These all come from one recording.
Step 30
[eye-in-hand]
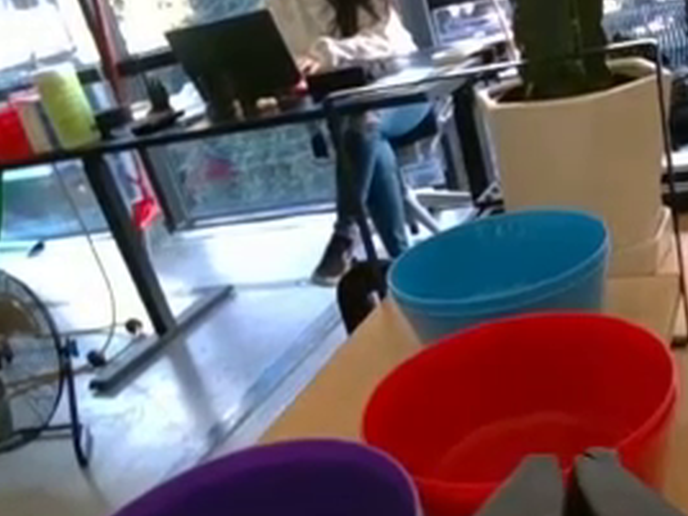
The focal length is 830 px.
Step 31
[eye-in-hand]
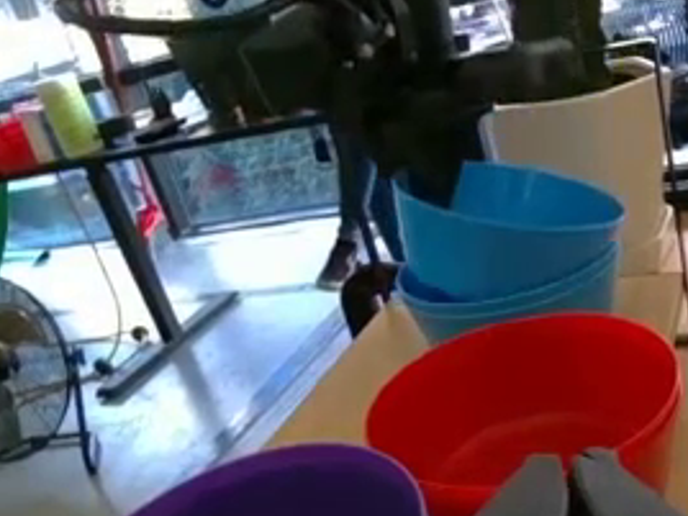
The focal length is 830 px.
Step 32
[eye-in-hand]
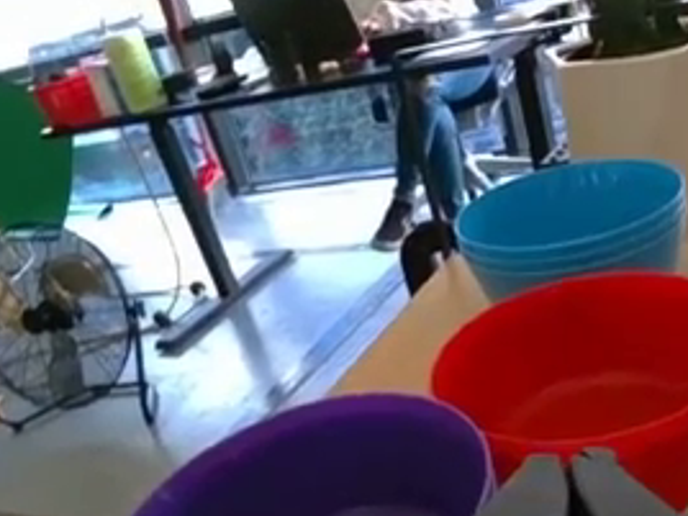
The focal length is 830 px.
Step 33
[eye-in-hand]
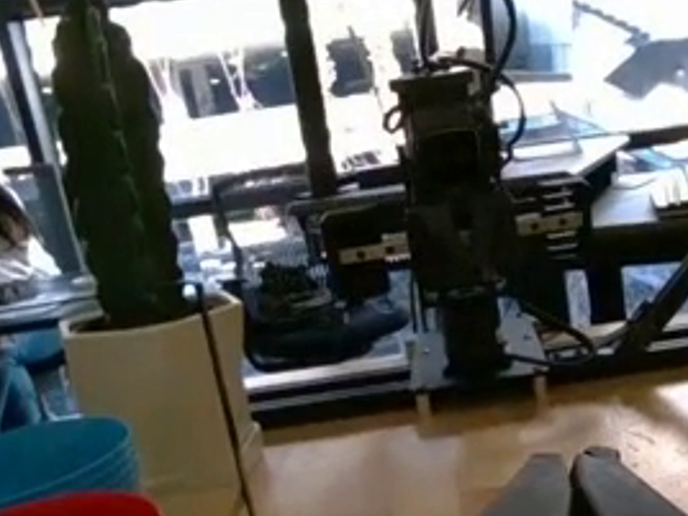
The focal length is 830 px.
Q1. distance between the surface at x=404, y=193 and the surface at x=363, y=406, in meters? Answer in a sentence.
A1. distance from the surface at x=404, y=193 to the surface at x=363, y=406 is roughly 0.27 m

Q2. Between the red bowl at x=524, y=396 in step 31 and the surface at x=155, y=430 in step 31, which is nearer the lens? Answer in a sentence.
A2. Between the surface at x=155, y=430 in step 31 and the red bowl at x=524, y=396 in step 31, the lens is nearest to the red bowl at x=524, y=396 in step 31.

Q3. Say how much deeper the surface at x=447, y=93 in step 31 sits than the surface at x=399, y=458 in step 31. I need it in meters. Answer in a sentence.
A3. The depth of the surface at x=447, y=93 in step 31 minus the depth of the surface at x=399, y=458 in step 31 comes out to 0.09 m.

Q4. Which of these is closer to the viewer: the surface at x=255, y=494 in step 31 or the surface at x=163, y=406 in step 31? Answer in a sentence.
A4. Of the surface at x=163, y=406 in step 31 and the surface at x=255, y=494 in step 31, the one nearer the lens is the surface at x=255, y=494 in step 31.

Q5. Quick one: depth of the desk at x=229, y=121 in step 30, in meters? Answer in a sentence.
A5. Relative to the camera, the desk at x=229, y=121 in step 30 sits at a depth of 2.45 m.

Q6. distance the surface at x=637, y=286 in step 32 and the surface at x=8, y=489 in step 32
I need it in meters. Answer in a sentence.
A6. Taking depth into account, the surface at x=637, y=286 in step 32 and the surface at x=8, y=489 in step 32 are 2.39 m apart.

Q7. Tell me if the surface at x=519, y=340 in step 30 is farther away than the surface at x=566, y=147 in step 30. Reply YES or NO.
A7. NO

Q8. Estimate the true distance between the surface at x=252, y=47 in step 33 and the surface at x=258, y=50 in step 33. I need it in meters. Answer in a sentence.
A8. The surface at x=252, y=47 in step 33 and the surface at x=258, y=50 in step 33 sit about 0.02 m from each other.

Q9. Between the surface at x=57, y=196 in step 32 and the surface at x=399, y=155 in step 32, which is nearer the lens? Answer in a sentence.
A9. Looking at the surface at x=399, y=155 in step 32 and the surface at x=57, y=196 in step 32, what sits nearer the lens is the surface at x=399, y=155 in step 32.

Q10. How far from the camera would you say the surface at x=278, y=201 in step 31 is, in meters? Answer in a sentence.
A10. The photo places the surface at x=278, y=201 in step 31 at a depth of 3.99 m.

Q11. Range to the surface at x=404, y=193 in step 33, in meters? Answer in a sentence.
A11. The camera sees the surface at x=404, y=193 in step 33 at a depth of 0.59 m.

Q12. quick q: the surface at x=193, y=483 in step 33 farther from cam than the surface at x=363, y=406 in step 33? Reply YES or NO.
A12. NO

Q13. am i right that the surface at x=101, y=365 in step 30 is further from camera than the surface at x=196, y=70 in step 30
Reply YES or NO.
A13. YES

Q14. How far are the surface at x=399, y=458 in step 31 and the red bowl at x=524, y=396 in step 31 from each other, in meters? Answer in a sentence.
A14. The red bowl at x=524, y=396 in step 31 lies at a distance from the surface at x=399, y=458 in step 31 of about 0.07 m.

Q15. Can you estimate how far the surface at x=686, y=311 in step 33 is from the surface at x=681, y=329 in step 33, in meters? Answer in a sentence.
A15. In the real scene, the surface at x=681, y=329 in step 33 and the surface at x=686, y=311 in step 33 are separated by 0.06 m, point to point.

